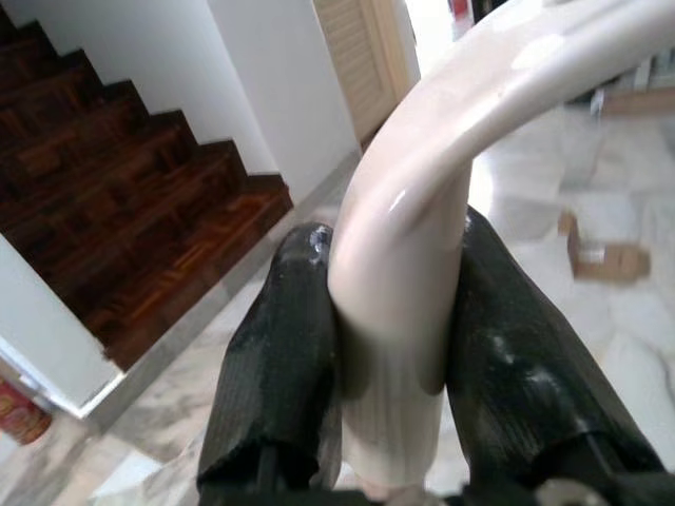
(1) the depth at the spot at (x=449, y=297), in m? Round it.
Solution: Around 0.07 m.
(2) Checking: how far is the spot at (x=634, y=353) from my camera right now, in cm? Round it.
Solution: Around 86 cm.
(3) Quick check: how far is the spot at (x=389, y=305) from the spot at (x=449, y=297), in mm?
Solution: Around 10 mm.
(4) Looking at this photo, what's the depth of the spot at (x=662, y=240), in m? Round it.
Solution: Around 1.05 m.
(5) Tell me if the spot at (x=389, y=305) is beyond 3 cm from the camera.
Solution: Yes.
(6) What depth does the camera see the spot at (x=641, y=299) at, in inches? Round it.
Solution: Around 37 in.
